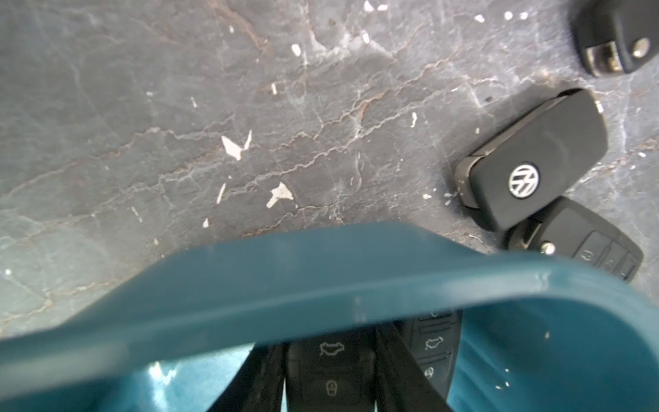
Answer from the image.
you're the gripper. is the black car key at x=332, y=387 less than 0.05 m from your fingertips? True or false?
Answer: True.
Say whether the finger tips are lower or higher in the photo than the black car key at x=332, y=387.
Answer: Higher.
